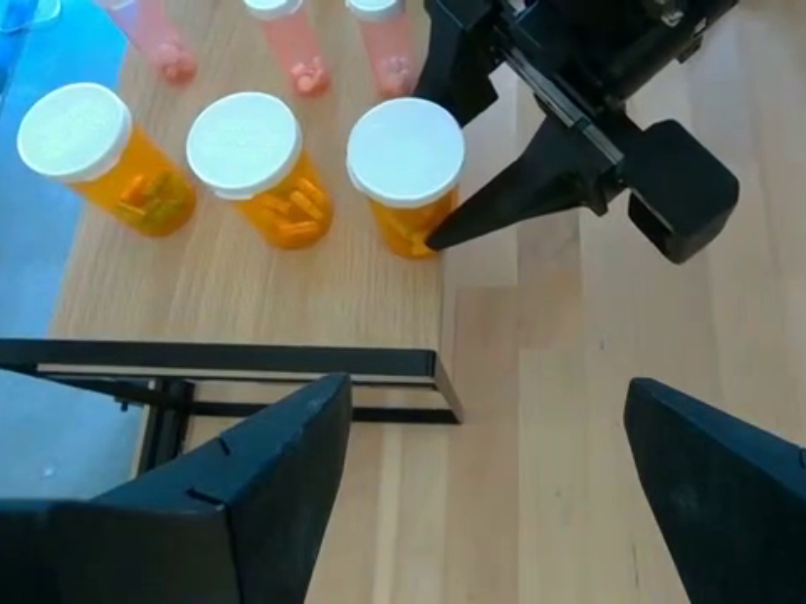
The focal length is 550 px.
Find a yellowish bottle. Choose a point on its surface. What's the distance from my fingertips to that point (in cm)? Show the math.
Where the fingertips would meet: pixel (491, 402), depth: about 11.0 cm
Yellowish bottle: pixel (84, 145), depth: about 23.0 cm
Forward = object depth - fingertip depth = 23.0 - 11.0 = 12.0 cm
Right of the fingertips: about -16.2 cm
Down from the fingertips: about -8.9 cm
Total distance = sqrt(forward^2 + right^2 + down^2) = sqrt(12.0^2 + (-16.2)^2 + (-8.9)^2) = 22.0 cm
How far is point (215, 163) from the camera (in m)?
0.22
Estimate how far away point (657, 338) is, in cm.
39.1
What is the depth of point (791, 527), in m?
0.06
